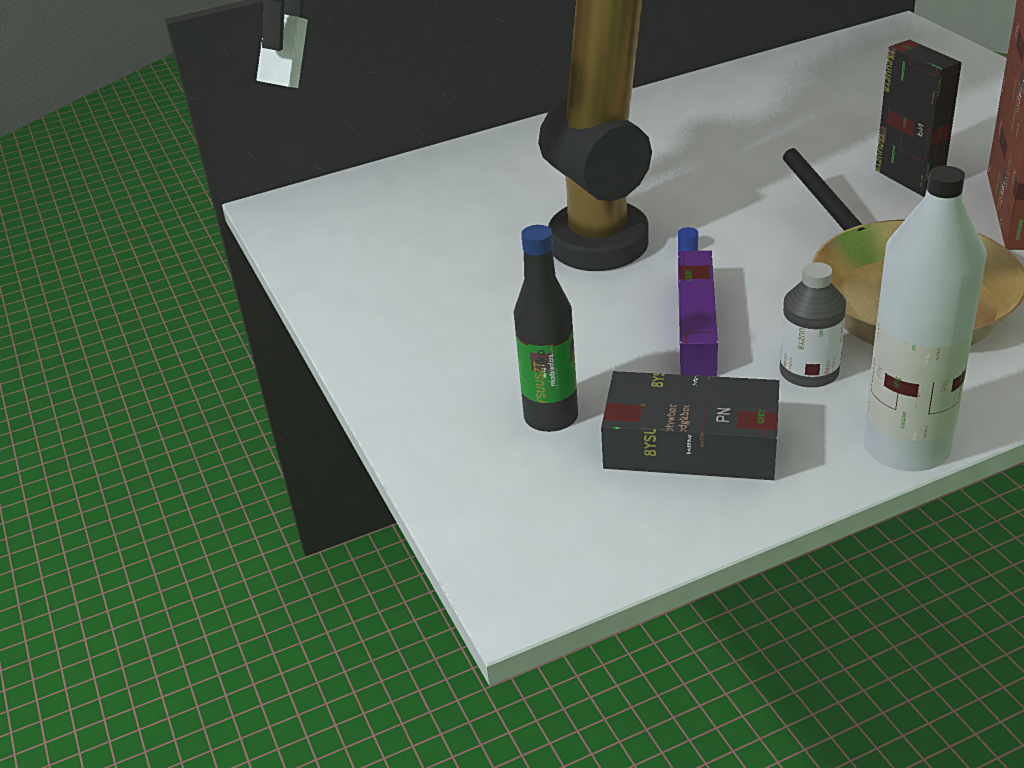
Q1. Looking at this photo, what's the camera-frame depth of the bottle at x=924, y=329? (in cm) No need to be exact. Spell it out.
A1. One hundred fifteen centimetres.

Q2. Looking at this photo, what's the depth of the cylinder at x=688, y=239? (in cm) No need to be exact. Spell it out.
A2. One hundred fifty-nine centimetres.

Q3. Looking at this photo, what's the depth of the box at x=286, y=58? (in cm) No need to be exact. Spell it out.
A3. One hundred twenty-seven centimetres.

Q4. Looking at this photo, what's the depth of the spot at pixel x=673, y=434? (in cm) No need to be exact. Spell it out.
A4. One hundred twenty-five centimetres.

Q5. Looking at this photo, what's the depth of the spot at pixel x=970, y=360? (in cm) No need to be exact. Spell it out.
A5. One hundred thirty-nine centimetres.

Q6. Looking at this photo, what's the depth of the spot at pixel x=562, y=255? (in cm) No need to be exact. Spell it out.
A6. One hundred fifty-nine centimetres.

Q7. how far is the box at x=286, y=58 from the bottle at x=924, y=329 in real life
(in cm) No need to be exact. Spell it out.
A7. Sixty-eight centimetres.

